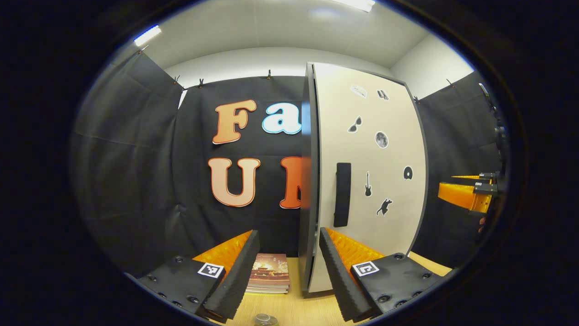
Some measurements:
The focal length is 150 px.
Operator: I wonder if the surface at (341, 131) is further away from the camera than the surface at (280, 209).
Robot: No
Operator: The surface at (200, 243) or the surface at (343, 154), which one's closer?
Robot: surface at (343, 154)
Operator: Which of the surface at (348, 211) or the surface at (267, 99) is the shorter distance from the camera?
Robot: surface at (348, 211)
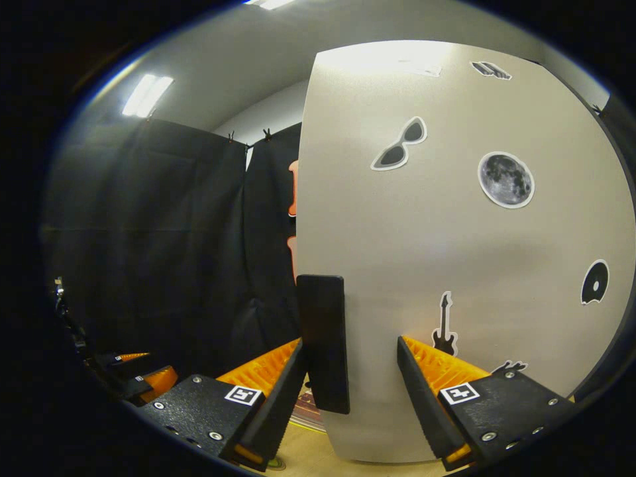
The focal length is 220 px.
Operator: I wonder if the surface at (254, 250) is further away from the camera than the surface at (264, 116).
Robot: No
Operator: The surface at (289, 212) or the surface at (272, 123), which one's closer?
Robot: surface at (289, 212)
